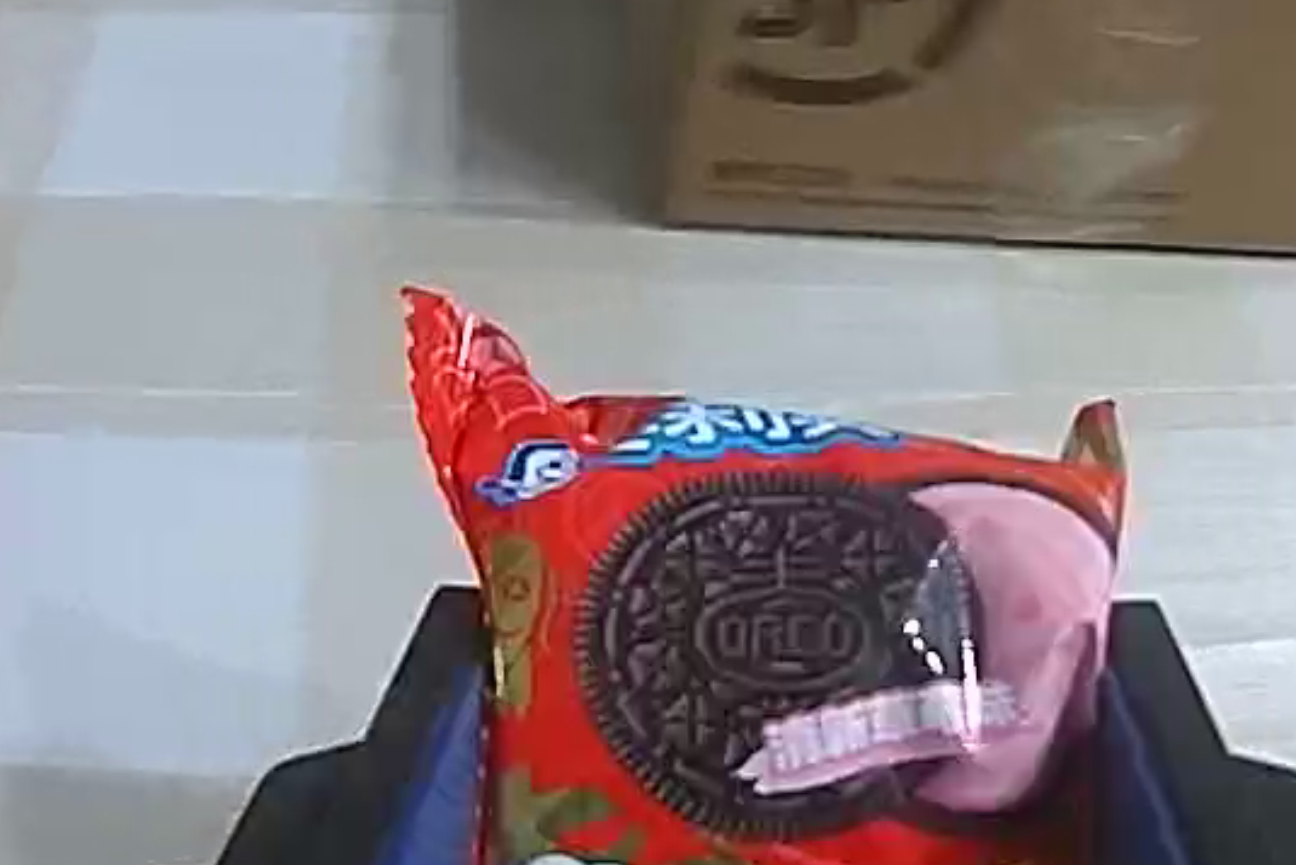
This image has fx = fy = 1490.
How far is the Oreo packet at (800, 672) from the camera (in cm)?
11.5
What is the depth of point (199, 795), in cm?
26.6
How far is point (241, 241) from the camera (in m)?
0.383
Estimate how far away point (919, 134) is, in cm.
40.0
